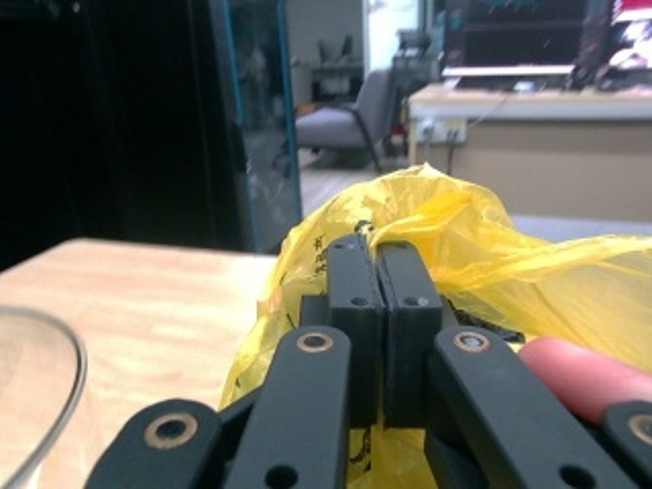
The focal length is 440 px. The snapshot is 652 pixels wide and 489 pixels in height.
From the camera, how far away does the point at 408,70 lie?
3.322 meters

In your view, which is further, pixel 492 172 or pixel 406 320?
pixel 492 172

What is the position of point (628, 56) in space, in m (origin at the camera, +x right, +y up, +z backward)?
(1.034, 0.644, -1.489)

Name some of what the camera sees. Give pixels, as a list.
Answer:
- yellow film [469,235]

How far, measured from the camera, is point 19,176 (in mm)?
1269

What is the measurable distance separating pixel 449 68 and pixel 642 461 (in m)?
1.871

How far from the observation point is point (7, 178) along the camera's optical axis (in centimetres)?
123.6

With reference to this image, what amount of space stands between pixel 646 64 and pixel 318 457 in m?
1.904

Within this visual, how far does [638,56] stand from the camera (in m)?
1.478

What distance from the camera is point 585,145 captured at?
55.53 inches

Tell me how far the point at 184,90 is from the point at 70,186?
1.592 feet

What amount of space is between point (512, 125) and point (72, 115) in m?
1.398

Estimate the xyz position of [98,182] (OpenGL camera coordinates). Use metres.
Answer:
(-0.741, 0.203, -1.445)

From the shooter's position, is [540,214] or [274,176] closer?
[540,214]

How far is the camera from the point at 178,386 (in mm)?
385

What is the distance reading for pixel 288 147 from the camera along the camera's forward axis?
2162mm

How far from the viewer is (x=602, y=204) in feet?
4.842

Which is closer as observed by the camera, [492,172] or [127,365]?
[127,365]
